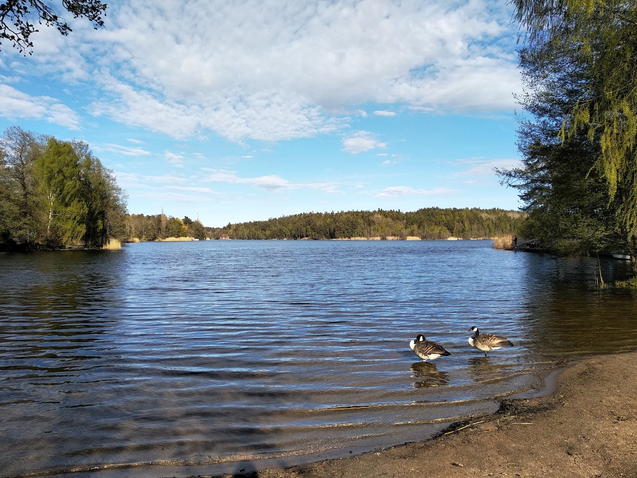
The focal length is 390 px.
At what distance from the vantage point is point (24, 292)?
736 inches

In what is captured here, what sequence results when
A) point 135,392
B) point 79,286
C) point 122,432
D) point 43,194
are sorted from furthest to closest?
point 43,194, point 79,286, point 135,392, point 122,432

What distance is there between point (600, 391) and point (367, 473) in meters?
4.36

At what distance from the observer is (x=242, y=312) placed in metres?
14.8

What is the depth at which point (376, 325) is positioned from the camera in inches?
497

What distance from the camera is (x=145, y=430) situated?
5.49 meters

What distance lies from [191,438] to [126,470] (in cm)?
92

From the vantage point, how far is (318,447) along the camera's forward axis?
16.2 feet

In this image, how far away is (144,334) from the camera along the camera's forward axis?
37.2 feet

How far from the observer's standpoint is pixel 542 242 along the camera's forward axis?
28.0m

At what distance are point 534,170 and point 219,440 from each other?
2838 cm

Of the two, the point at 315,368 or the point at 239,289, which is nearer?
the point at 315,368

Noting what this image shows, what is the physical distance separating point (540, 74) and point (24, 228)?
54.6m

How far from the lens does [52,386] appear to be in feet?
23.6

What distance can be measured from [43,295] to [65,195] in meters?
44.0

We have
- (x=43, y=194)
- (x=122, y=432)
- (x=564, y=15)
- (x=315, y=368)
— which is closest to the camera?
(x=122, y=432)

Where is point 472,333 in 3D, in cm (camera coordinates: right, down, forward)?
(442, 271, 1127)

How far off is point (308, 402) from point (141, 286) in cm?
1888

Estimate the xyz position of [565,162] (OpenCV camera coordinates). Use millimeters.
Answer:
(10661, -3287, 16984)

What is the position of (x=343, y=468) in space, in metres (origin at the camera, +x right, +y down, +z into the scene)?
(0.27, 2.47, 4.23)

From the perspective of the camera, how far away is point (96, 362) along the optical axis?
28.6ft

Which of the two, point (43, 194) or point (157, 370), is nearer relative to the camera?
point (157, 370)

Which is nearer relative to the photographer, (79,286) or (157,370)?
(157,370)
